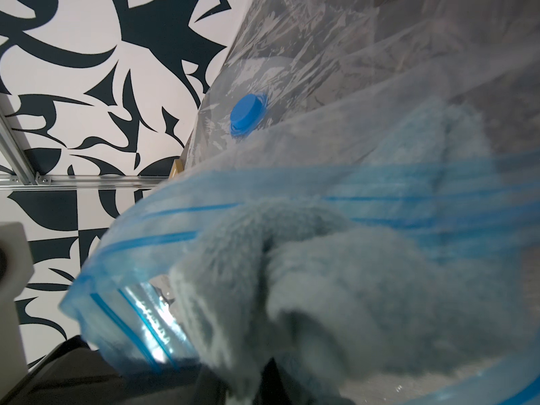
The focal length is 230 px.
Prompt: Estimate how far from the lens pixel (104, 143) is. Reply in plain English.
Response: Somewhere near 22.6 inches.

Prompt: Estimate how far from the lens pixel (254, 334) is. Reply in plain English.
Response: Somewhere near 2.9 inches.

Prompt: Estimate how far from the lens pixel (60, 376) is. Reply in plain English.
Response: Somewhere near 3.5 inches.

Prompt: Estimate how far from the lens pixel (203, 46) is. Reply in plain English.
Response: Somewhere near 17.1 inches.

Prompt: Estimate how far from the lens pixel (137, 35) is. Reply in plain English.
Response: Somewhere near 14.9 inches.

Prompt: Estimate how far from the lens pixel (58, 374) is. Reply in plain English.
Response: Somewhere near 3.6 inches.

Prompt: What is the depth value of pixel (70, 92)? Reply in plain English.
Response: Roughly 16.6 inches from the viewpoint.

